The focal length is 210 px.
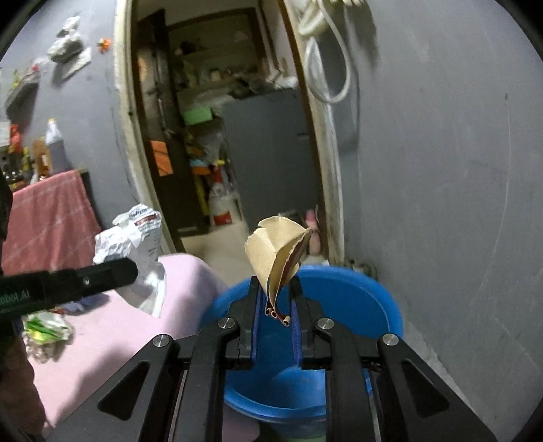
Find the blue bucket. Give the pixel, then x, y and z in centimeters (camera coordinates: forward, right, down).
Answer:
[342,300], at (32.7, 11.9, 13.4)

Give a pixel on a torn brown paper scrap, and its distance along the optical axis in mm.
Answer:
[274,248], 101 mm

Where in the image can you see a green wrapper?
(48, 325)

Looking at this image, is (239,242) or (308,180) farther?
(239,242)

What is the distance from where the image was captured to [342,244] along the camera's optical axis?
91.0 centimetres

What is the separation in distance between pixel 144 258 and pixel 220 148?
1727 mm

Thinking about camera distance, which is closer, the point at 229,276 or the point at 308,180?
the point at 229,276

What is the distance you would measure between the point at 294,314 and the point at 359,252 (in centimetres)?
93.6

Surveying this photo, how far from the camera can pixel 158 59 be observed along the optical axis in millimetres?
1094

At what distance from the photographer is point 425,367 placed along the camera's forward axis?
1.77 inches

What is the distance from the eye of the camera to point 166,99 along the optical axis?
1252mm

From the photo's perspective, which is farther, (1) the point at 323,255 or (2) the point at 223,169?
(2) the point at 223,169

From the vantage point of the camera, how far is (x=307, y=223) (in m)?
1.04

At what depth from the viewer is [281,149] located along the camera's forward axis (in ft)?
3.59

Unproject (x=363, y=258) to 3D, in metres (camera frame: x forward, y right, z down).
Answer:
(0.911, 0.426, 0.172)

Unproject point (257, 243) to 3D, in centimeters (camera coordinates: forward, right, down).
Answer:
(11.0, -0.7, 1.2)

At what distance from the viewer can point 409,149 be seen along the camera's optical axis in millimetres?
471

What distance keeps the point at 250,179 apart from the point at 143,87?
1178 millimetres

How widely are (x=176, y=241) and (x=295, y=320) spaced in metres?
0.90

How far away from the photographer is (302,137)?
1.10 m
